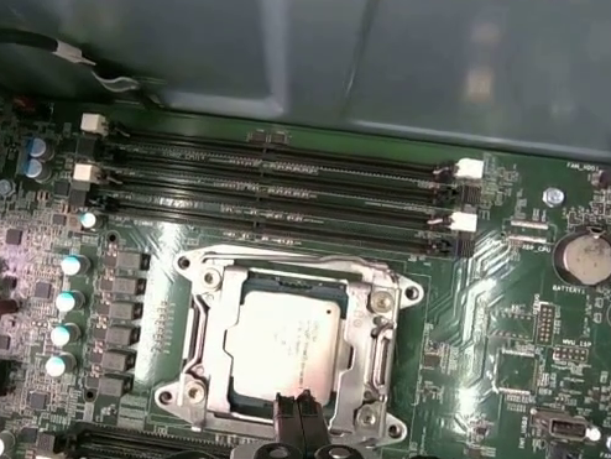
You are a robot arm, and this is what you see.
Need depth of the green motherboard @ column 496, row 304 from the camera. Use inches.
8.1 inches
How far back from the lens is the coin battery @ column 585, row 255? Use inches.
7.9 inches
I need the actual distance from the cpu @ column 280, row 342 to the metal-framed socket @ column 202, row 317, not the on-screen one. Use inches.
1.3 inches
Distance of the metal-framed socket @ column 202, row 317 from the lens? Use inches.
7.7 inches
